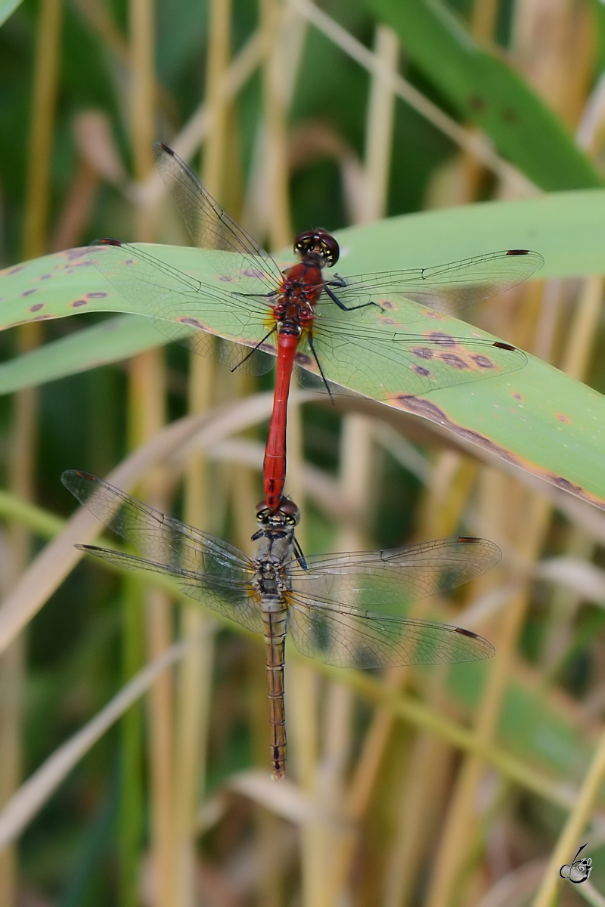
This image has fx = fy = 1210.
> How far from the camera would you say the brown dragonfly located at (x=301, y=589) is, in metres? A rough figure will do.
0.16 metres
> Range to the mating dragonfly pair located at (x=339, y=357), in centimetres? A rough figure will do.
14 centimetres
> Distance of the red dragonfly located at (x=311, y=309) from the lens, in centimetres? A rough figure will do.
16 centimetres
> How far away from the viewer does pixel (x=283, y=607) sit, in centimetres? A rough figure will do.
16 centimetres
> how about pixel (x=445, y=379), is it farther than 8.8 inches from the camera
no
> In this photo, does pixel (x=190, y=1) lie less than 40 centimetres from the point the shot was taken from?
yes
